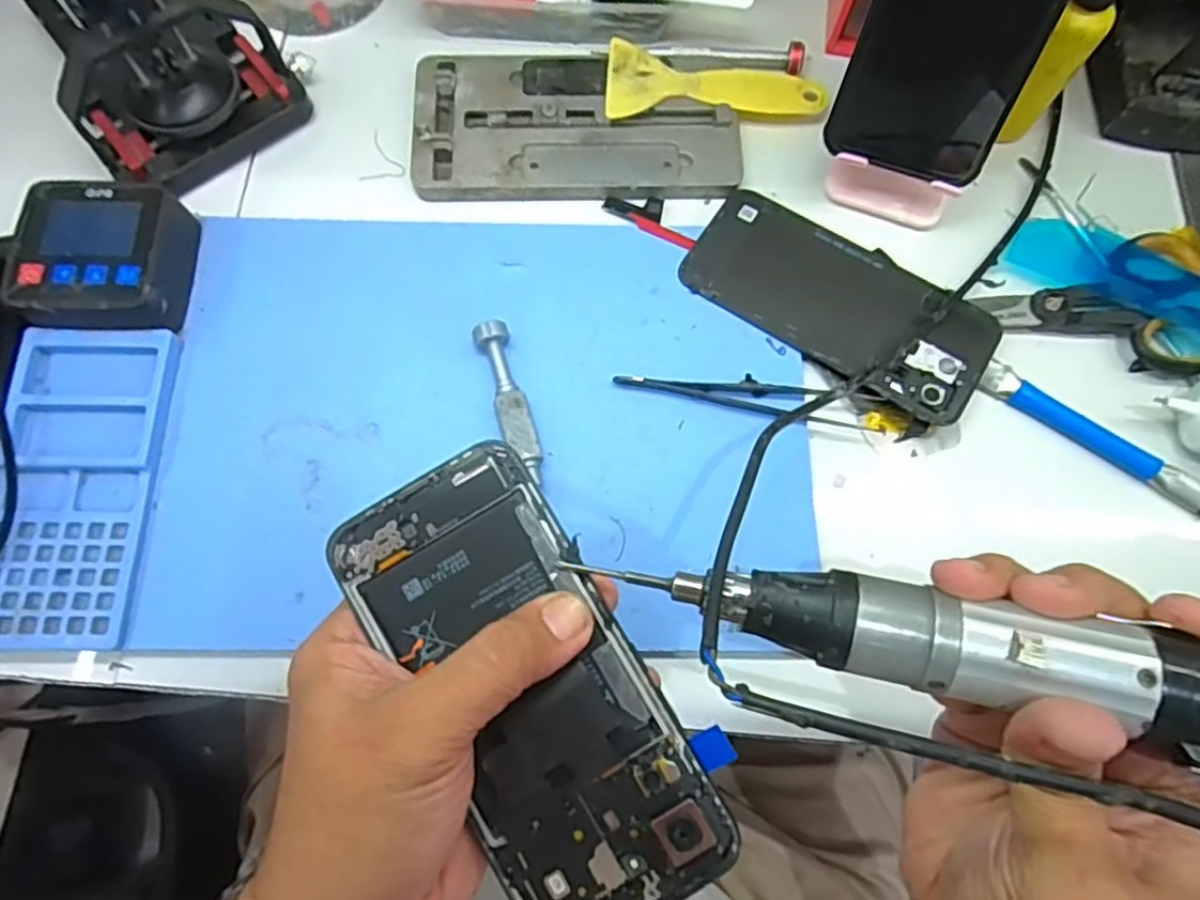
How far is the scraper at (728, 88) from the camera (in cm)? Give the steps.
Opposite edges: (605, 88), (827, 91)
Real span ~ 12.6 cm
Span in pixels = sqrt((827 - 605)**2 + (91 - 88)**2) = 222 px
Focal length ~ 720 px
Distance from the camera = focal length * real span / span in pixels = 720 * 12.6 / 222 = 40.9 cm
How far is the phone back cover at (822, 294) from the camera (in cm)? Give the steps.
Opposite edges: (702, 230), (979, 379)
Real span ~ 16.3 cm
Span in pixels = sqrt((979 - 702)**2 + (379 - 230)**2) = 315 px
Distance from the camera = focal length * real span / span in pixels = 720 * 16.3 / 315 = 37.3 cm
